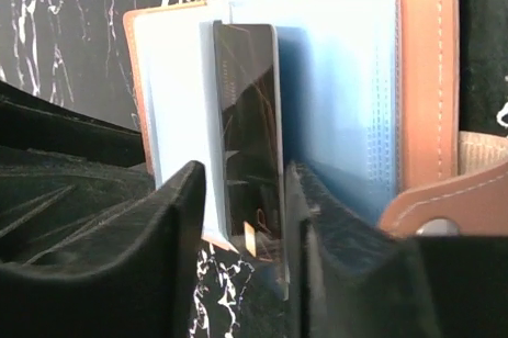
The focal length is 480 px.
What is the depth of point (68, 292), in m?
0.053
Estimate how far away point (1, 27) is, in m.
0.409
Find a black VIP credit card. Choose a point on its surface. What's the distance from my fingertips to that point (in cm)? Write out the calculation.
Where the fingertips would meet: pixel (242, 171), depth ≈ 14.9 cm
Black VIP credit card: pixel (245, 41), depth ≈ 14.6 cm
Ahead = object depth - fingertip depth = 14.6 - 14.9 = -0.3 cm
Right of the fingertips ≈ 0.1 cm
Down from the fingertips ≈ -4.0 cm
Distance = √(ahead² + right² + down²) = √((-0.3)² + 0.1² + (-4.0)²) = 4.0 cm
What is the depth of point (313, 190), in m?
0.114
